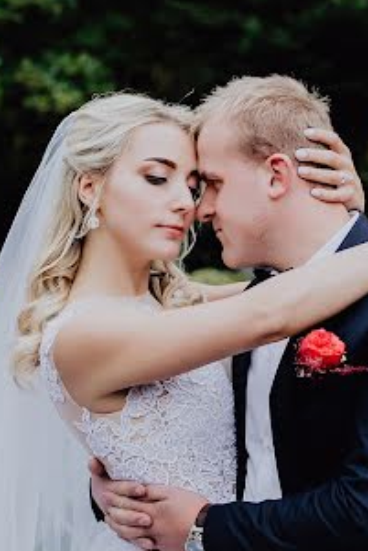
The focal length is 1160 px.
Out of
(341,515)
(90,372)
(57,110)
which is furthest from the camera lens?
(57,110)

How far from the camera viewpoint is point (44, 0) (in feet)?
48.2

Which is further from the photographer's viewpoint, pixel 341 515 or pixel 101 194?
pixel 101 194

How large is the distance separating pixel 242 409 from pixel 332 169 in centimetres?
58

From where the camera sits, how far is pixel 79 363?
2385 millimetres

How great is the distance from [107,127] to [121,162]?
9 cm

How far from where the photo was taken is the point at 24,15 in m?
15.3

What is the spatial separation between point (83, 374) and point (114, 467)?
24cm

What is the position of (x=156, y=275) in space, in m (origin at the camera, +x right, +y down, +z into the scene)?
(-0.07, 0.00, 2.94)

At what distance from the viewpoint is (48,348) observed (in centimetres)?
247

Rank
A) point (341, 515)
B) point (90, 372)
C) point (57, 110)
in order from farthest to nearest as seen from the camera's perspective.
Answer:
point (57, 110) → point (90, 372) → point (341, 515)

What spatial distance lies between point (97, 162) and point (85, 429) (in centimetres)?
58

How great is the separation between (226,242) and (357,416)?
514mm

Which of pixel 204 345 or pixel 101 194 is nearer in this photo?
pixel 204 345

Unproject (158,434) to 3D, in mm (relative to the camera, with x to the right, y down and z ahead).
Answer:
(-53, 335, 2501)

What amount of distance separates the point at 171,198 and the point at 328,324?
57 centimetres

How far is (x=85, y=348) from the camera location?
2.36 metres

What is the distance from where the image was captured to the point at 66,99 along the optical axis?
14.5m

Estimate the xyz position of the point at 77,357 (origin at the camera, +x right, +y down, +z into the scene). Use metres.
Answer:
(-0.21, 0.16, 2.38)

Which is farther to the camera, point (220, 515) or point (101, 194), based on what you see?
point (101, 194)

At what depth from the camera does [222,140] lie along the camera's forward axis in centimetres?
235

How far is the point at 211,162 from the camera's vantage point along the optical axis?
2.39m

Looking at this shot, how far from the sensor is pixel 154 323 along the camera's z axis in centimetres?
226
